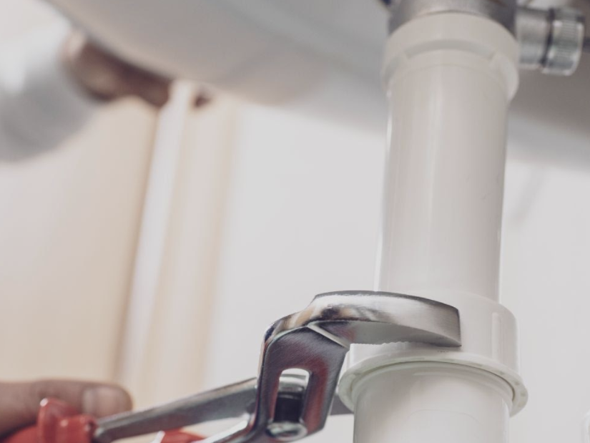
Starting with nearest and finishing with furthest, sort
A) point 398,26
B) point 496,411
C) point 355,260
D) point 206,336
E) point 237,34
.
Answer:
point 496,411
point 398,26
point 237,34
point 355,260
point 206,336

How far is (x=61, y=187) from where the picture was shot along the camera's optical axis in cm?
114

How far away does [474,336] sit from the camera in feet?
0.79

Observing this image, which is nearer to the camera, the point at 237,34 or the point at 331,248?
the point at 237,34

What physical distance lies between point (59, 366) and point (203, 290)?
21cm

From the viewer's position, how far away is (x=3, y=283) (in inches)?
42.7

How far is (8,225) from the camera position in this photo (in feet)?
3.64

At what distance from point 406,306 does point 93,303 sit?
0.91m

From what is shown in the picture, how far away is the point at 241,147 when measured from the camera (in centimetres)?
106

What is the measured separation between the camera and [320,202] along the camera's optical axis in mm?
878

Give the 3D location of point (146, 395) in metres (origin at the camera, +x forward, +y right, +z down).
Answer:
(1.00, -0.16, 0.19)

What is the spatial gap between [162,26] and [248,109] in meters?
0.69

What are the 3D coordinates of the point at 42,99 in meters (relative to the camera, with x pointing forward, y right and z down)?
(0.71, -0.19, -0.09)

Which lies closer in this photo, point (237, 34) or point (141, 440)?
point (237, 34)

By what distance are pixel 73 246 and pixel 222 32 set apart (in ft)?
2.53

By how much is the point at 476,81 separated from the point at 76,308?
0.88m

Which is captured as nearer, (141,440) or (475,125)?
(475,125)

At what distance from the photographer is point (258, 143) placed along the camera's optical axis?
1034mm

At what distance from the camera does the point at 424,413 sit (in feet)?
0.76

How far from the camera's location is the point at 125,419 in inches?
12.4

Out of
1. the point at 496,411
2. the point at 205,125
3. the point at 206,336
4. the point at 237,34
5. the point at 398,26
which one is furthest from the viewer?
the point at 205,125

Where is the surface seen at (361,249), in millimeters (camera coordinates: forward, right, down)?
(796, 54, 24)

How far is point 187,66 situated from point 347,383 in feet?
0.77
